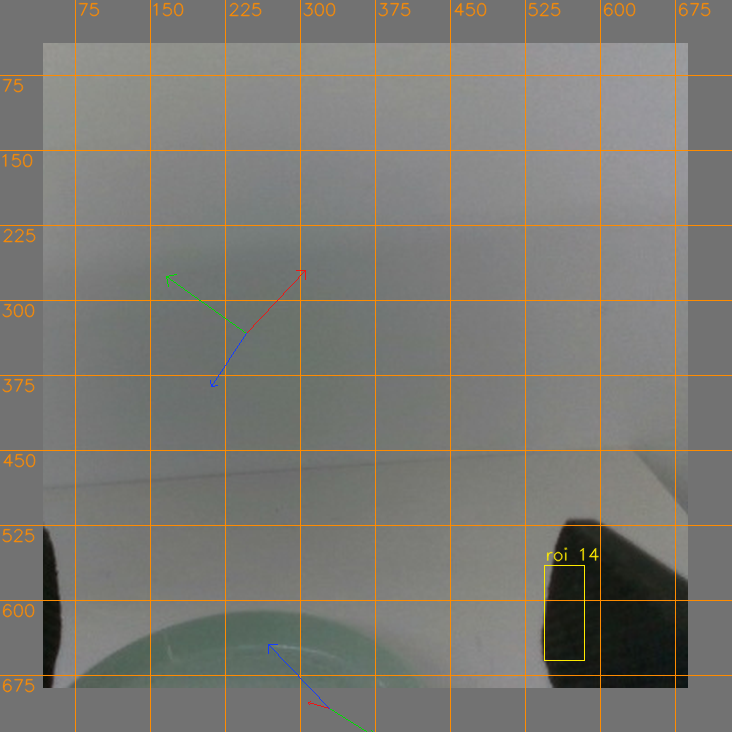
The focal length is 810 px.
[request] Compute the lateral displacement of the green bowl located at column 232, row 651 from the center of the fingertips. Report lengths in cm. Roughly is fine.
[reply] left by 2 centimeters
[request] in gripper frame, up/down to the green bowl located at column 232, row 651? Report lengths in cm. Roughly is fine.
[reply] down by 22 centimeters
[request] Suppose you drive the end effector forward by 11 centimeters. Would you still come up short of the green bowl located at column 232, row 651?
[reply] yes
